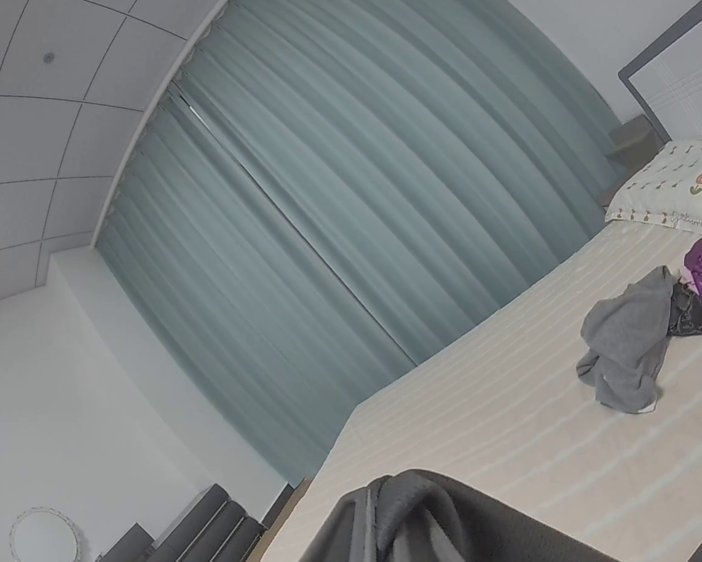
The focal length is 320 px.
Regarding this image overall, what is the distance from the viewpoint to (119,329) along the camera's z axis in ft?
7.518

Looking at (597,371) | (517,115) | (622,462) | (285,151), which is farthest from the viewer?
(285,151)

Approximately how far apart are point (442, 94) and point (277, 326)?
166.4cm

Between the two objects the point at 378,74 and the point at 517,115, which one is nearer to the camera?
the point at 517,115

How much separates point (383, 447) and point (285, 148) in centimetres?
163.4

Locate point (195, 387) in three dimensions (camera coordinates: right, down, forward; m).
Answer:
(-1.334, 0.860, 2.456)

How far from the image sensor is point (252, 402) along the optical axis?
2.308 metres

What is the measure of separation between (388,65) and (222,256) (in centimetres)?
152.5

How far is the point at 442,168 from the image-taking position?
154.9 cm

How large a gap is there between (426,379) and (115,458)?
241.6 centimetres

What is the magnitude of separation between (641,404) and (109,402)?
3132mm

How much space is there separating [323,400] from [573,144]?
212.5 centimetres

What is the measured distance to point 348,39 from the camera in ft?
5.120

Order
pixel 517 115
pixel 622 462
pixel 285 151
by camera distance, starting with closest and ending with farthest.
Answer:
1. pixel 622 462
2. pixel 517 115
3. pixel 285 151

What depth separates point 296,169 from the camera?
1.800 m

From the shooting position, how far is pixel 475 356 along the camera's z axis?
41.26 inches

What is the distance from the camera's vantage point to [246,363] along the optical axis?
2227 millimetres

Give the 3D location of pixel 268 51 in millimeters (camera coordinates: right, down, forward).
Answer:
(-503, -1385, 1710)

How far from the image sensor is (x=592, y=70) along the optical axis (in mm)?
1119

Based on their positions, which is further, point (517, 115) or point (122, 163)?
point (122, 163)

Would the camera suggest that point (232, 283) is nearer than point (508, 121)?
No

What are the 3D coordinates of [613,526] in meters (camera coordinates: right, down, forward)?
(0.319, 0.286, 0.238)

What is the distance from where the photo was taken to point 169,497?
195.2cm
